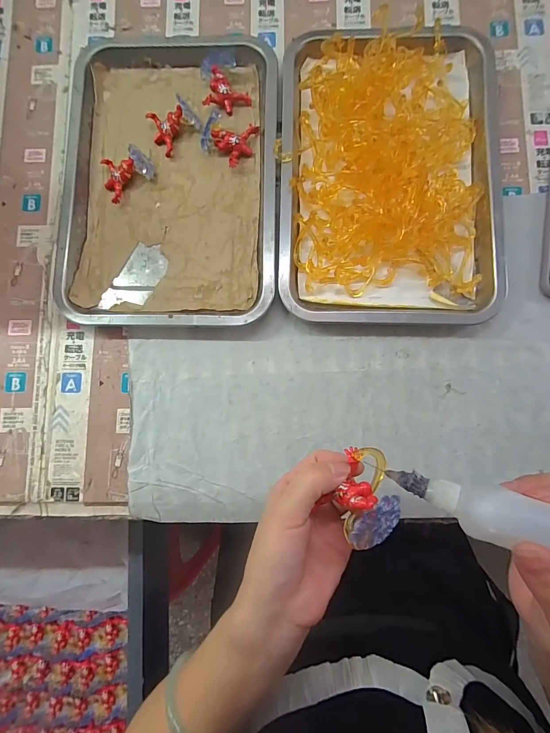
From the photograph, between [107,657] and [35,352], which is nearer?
[35,352]

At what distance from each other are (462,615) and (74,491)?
1.293 ft

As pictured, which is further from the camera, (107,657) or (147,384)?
(107,657)

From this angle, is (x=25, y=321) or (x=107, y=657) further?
(x=107, y=657)

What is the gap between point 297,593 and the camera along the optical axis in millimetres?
195

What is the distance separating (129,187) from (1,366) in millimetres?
224

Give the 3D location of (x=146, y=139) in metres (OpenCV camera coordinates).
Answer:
(-0.138, -0.245, 0.365)

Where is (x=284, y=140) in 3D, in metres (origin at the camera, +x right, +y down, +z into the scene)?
(0.010, -0.227, 0.340)

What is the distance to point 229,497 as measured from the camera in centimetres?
31.7

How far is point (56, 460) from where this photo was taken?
0.326 metres

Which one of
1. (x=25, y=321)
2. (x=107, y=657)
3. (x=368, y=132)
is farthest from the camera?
(x=107, y=657)

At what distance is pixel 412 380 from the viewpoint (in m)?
0.326

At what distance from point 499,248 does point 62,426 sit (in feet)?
1.481

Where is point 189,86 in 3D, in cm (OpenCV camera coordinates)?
(-9.4, -30.6, 37.0)

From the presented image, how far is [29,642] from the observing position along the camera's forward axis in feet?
1.813

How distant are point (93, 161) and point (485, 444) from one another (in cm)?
48.9

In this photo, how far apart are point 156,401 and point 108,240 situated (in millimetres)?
176

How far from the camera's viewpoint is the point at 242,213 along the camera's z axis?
0.350m

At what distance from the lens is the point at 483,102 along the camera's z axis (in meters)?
0.344

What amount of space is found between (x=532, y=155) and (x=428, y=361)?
0.250 meters

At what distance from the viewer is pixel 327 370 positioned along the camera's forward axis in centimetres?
33.0

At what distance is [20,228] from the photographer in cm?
35.6

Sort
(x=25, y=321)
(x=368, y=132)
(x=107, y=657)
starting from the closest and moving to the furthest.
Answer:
(x=368, y=132)
(x=25, y=321)
(x=107, y=657)
